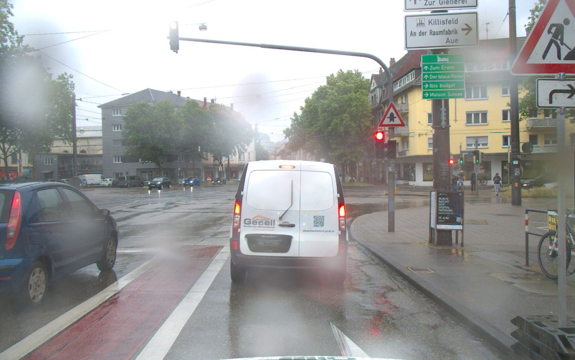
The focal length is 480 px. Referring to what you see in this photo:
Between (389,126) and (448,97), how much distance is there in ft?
11.4

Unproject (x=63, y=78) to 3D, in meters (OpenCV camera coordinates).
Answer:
(-35.82, -14.64, 75.57)

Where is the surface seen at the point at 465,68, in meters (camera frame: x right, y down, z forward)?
(4.09, -2.42, 11.37)

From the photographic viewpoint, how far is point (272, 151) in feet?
22.6

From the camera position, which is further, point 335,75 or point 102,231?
point 335,75

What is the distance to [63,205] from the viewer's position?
6.47 m

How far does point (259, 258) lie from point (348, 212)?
1393mm

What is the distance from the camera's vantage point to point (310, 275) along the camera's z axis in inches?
276

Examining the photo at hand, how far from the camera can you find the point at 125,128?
7971 cm

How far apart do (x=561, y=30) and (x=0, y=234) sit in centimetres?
581

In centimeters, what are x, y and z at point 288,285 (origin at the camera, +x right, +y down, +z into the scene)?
(-5, 143, 672)

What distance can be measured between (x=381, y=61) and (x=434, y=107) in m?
1.67

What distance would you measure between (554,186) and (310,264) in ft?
109

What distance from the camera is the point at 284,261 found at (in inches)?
266

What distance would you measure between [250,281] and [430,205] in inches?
253

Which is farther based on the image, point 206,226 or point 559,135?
point 559,135

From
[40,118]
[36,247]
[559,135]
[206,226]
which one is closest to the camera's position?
[36,247]

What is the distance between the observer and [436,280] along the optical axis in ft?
23.4

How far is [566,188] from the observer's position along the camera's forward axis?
111 ft

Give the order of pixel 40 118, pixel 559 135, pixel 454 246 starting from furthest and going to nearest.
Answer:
pixel 40 118 → pixel 559 135 → pixel 454 246

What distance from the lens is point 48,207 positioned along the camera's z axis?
552cm

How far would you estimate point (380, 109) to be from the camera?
1203cm

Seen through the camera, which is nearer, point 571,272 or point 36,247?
point 36,247
